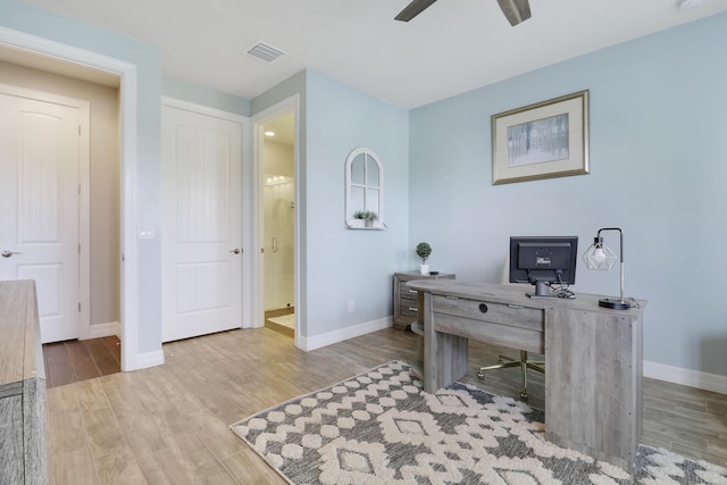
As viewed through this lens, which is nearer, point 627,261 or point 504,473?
point 504,473

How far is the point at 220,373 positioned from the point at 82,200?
2.47 m

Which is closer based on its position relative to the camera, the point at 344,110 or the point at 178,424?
the point at 178,424

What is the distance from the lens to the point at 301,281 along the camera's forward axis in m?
3.37

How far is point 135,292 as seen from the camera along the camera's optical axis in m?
2.80

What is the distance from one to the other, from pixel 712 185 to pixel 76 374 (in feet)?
16.3

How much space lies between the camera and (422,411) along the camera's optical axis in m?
2.14

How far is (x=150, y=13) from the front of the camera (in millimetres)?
2496

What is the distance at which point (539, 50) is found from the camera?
300cm

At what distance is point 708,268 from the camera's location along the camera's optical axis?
8.21 ft

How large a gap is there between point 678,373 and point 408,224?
9.43 ft

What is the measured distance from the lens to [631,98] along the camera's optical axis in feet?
9.24

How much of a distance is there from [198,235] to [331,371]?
2.10 m

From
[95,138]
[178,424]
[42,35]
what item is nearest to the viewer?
[178,424]

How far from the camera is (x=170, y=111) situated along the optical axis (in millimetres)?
3516

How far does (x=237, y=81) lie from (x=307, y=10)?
144 cm

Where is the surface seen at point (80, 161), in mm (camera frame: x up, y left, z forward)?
(836, 2938, 3576)

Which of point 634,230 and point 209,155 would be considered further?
point 209,155

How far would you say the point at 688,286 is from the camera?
2.57 metres

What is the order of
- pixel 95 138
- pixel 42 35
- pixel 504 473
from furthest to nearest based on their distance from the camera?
pixel 95 138 → pixel 42 35 → pixel 504 473

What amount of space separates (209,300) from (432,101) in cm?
347

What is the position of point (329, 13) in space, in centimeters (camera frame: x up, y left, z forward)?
(167, 24, 250)

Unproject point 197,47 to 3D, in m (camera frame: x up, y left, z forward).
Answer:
(1.67, 1.42, 2.95)
